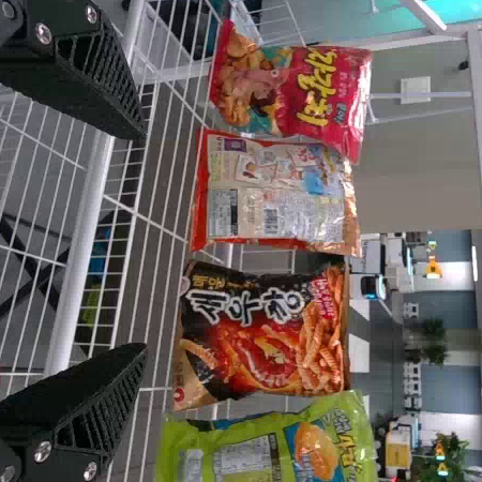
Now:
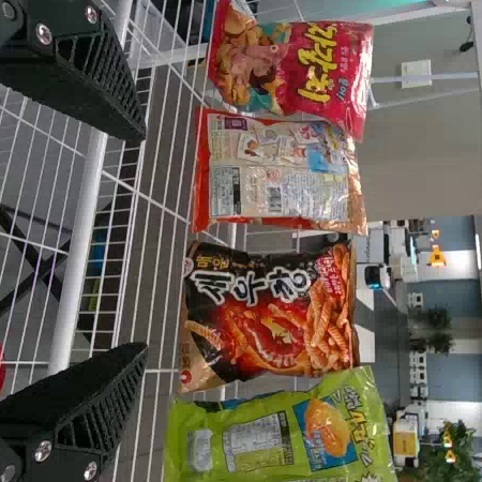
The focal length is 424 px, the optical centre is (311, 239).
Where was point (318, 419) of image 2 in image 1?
[307, 442]
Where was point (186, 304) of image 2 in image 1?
[182, 322]
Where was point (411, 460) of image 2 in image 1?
[403, 472]
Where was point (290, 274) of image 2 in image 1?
[284, 295]
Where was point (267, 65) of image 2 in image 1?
[267, 89]
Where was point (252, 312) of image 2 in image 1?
[246, 332]
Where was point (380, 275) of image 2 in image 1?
[376, 286]
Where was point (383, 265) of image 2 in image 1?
[380, 275]
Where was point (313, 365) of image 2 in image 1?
[304, 386]
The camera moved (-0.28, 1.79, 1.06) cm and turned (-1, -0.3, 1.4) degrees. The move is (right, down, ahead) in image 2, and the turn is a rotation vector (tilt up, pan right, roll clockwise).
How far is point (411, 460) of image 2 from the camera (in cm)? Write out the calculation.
Match in image 1: (403, 472)
Lens distortion: small
Without the rotation = (403, 472) rotated by (1, 0.3, -1.4) degrees = (410, 460)
Disparity in x = 410 - 411 = -1 px, too small to triangulate
Estimated depth ≈ 699.1 cm
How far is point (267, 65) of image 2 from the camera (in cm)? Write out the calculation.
Match in image 1: (267, 89)
Lens distortion: small
Without the rotation = (267, 89) rotated by (1, 0.3, -1.4) degrees = (265, 82)
Disparity in y = 82 - 65 = 17 px
Pixels from centre = 82 - 239 = -157 px
Depth = (focal length · move down - pixels from centre · move ahead) / disparity = (424 · 1.79 - (-157) · 1.06) / 17 = (758.96 - (-166.42)) / 17 = 925.38 / 17 = 54.4 cm
